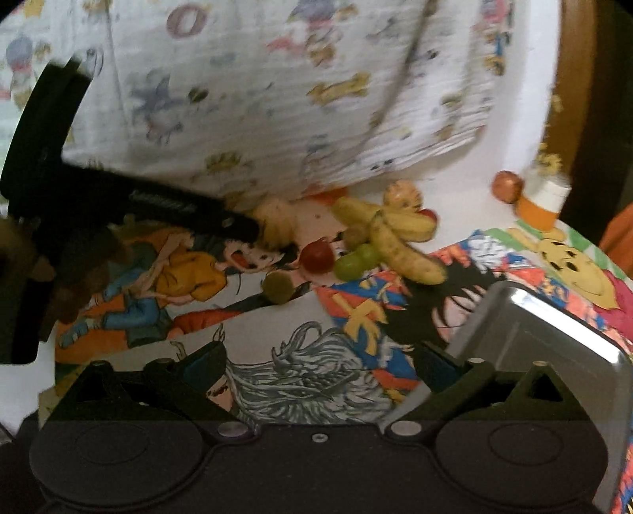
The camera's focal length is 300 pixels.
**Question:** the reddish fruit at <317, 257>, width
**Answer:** 3.3 centimetres.

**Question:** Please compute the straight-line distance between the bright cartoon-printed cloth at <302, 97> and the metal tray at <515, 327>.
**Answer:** 30.3 centimetres.

